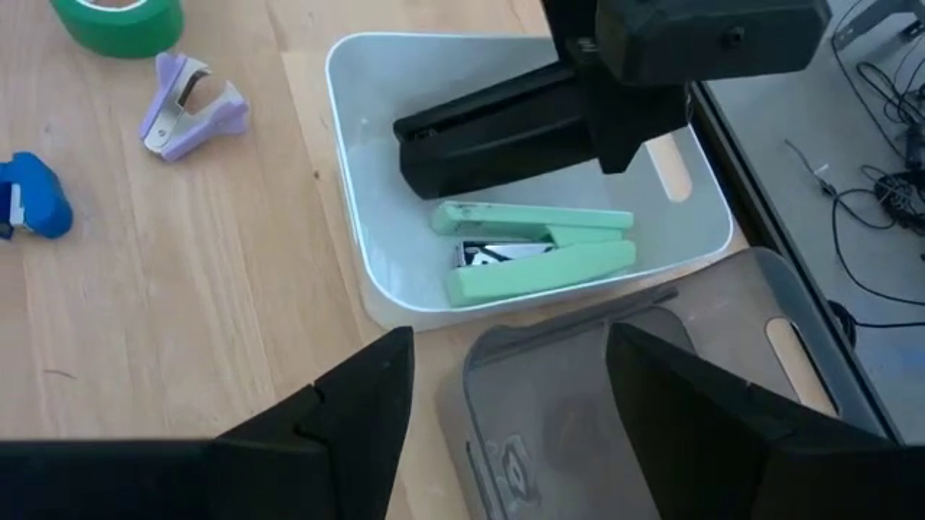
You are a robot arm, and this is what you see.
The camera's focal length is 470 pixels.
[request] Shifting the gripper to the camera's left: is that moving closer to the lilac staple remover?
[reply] yes
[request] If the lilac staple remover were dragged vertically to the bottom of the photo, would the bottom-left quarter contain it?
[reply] yes
